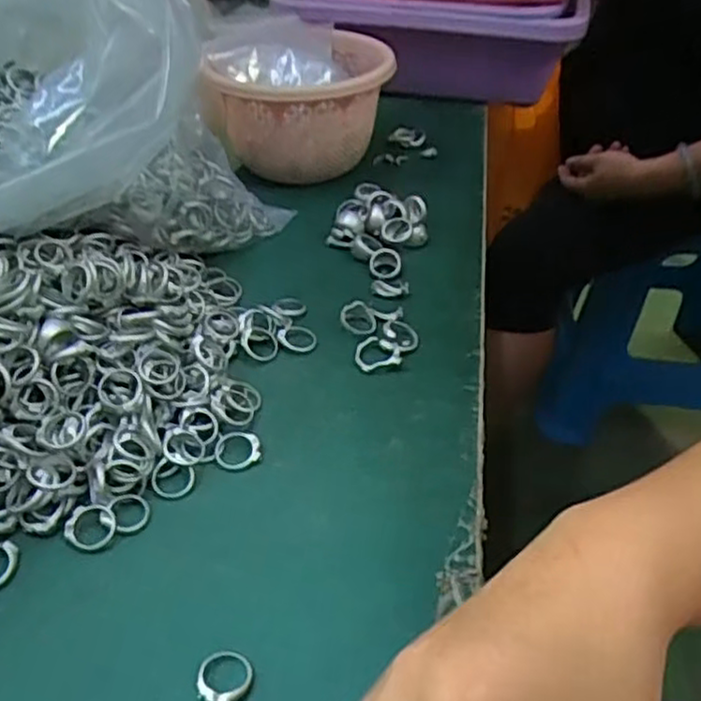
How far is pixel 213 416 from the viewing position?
1.179 ft

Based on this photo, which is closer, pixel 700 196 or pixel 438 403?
pixel 438 403

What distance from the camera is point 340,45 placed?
593 millimetres

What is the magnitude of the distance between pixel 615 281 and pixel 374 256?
800mm

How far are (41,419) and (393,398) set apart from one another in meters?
0.174

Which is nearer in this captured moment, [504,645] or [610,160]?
[504,645]

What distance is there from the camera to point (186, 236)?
1.528 ft

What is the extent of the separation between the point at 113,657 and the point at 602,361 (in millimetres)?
1190

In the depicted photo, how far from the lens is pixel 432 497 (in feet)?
1.094

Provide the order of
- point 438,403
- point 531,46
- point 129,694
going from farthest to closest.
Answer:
point 531,46, point 438,403, point 129,694

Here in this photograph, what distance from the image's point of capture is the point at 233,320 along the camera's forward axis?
415mm

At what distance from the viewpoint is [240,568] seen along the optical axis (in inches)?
12.03

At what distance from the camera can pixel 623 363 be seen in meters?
1.294

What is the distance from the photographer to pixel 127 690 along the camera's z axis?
26.4cm

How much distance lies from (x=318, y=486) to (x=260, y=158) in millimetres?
321

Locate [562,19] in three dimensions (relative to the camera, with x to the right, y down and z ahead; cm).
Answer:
(17.5, -27.4, 59.8)

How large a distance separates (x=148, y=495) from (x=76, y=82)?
0.196 metres

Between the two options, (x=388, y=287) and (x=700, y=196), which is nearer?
(x=388, y=287)

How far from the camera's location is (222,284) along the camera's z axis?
1.502ft

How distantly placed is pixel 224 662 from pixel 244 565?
4.5 cm

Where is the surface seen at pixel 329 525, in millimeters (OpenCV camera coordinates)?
(-9, 78, 324)

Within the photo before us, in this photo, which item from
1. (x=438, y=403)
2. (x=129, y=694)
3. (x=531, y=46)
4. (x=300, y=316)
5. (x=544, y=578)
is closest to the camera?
(x=544, y=578)

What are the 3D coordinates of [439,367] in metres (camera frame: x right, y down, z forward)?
(0.050, 0.010, 0.406)
